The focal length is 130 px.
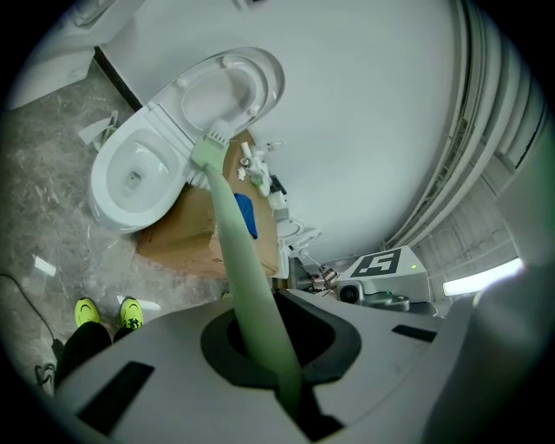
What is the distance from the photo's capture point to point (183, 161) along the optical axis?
53.9 cm

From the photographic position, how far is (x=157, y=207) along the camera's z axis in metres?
0.393

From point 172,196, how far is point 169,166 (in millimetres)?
216

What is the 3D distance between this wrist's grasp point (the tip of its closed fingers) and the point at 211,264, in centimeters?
56.3

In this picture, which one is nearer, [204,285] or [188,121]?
[188,121]

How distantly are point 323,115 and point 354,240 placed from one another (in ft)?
7.220

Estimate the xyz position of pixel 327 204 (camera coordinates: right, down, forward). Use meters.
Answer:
(0.552, -0.212, 1.407)

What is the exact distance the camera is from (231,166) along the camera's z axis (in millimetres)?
544

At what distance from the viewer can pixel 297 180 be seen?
1.134 m

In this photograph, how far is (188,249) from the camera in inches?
17.27

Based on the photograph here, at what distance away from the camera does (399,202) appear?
1.469m

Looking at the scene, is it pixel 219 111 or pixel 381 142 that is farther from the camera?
pixel 381 142

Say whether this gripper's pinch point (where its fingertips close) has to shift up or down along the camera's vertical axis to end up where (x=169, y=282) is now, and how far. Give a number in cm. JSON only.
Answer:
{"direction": "down", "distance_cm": 34.6}

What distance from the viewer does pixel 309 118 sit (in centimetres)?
71.6

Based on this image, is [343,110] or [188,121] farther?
[343,110]

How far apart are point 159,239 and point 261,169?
2.178 feet

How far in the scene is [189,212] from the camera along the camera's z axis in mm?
444

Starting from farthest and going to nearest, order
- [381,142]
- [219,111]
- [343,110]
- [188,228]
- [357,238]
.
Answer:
1. [357,238]
2. [381,142]
3. [343,110]
4. [219,111]
5. [188,228]

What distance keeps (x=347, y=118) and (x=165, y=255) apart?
4.472 ft

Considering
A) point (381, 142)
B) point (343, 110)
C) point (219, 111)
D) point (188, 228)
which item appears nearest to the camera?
point (188, 228)

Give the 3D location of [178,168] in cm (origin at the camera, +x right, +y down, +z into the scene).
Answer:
(-47.9, -26.2, 51.5)

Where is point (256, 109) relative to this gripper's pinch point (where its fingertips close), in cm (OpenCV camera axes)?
(-11.2, -60.1, 40.1)

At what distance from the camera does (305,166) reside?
1.023m

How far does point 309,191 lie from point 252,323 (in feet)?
4.161

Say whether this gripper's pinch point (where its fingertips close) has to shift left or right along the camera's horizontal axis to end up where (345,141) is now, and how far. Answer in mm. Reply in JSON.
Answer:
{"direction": "right", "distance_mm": 511}

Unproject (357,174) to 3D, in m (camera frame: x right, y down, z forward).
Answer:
(0.765, -0.466, 1.106)

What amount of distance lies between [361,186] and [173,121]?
1587mm
